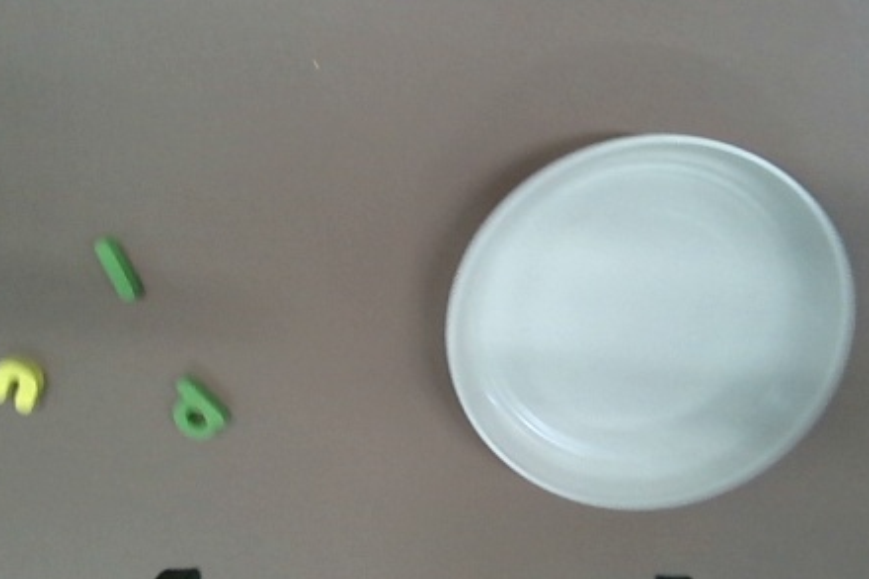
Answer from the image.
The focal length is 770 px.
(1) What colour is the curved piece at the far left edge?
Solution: Yellow
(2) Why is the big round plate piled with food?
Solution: The plate is actually empty.
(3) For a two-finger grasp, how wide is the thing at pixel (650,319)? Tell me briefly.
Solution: Maybe 200 millimetres.
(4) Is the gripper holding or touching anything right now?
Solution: Nothing that can be seen
